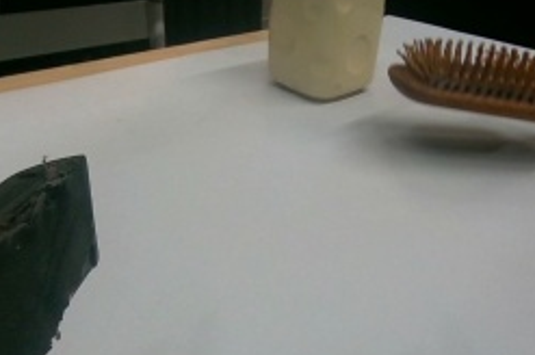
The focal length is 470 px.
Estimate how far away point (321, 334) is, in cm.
19.2
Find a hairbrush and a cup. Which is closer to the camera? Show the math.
Hairbrush: pixel (484, 85), depth ≈ 31.2 cm
Cup: pixel (328, 27), depth ≈ 37.8 cm
Depths: 31.2 < 37.8
Closer: hairbrush
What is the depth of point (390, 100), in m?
0.432
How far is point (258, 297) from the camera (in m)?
0.208
